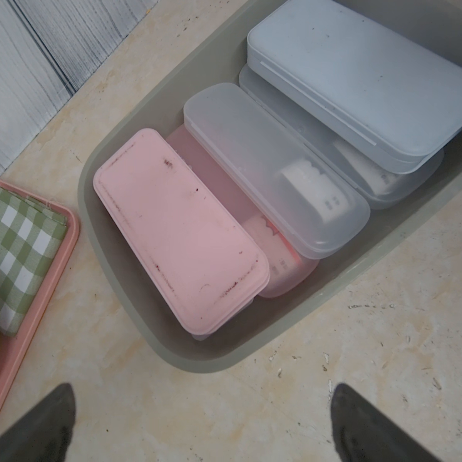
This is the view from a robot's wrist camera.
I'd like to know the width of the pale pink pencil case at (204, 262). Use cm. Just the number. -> 8.9
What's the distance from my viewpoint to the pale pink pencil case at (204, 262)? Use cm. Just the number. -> 22.3
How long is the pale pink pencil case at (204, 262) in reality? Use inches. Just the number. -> 7.8
